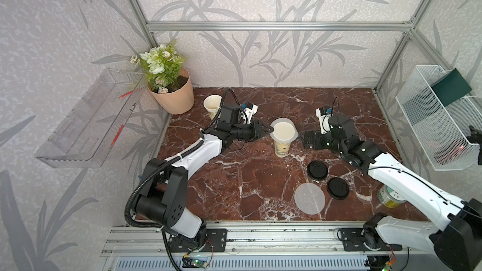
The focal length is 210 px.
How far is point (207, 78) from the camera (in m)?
1.22
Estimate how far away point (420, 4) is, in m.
0.90
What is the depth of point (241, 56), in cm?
111.3
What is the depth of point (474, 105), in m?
0.67
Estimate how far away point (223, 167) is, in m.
0.93
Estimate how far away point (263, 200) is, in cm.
84.1
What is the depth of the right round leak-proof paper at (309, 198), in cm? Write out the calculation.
Actual span ≈ 12.3 cm
Endpoints: (302, 212), (316, 184)
Apparent span = √((316 − 302)² + (212 − 184)²) = 31 px
Depth = focal length × actual span ÷ apparent span = 210 × 12.3 ÷ 31 = 83.3 cm
